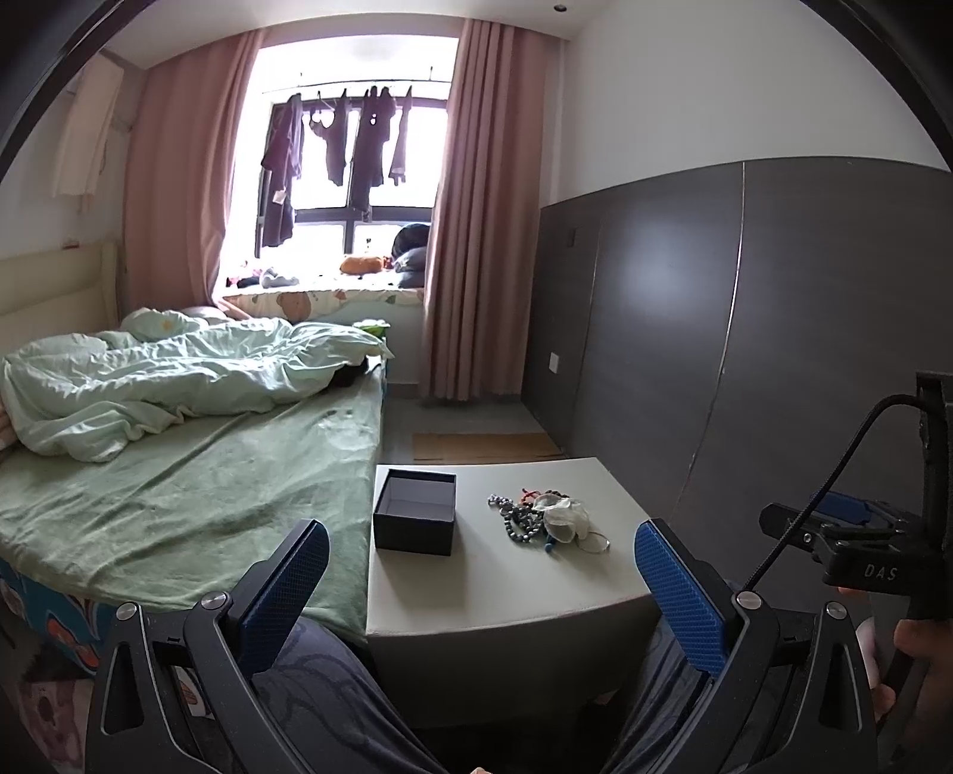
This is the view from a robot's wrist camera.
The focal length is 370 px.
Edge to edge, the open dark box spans 0.108 m.
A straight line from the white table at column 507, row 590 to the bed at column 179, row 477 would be 0.607 m long.
